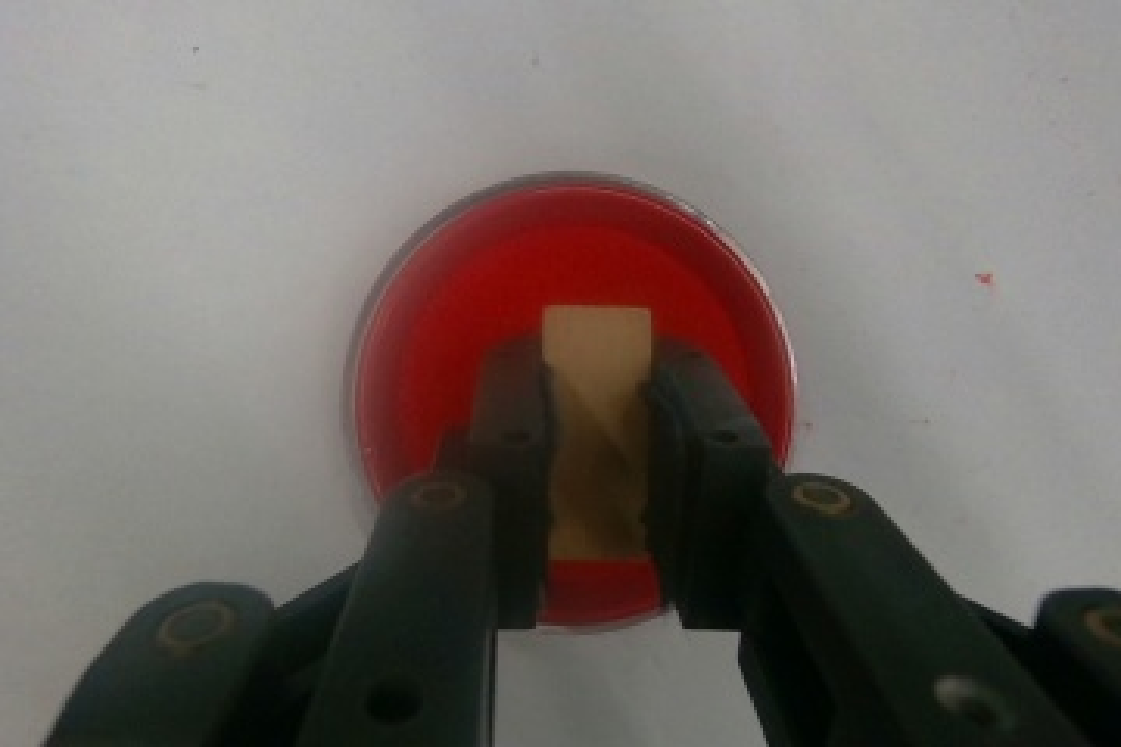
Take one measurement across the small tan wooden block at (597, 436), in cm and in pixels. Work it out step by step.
Physical span ≈ 3.4 cm
Opposite edges: (597, 309), (597, 558)
Apparent span = 558 - 309 = 249 px
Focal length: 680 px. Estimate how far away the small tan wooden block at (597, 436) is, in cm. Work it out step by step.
Distance = focal length × physical span / apparent span = 680 × 3.4 / 249 = 9.3 cm
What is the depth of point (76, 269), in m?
0.122
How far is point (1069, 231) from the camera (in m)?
0.142
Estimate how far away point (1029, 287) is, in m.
0.141
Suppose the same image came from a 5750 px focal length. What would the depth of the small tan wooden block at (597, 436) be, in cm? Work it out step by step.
Distance = focal length × physical span / apparent span = 5750 × 3.4 / 249 = 78.5 cm
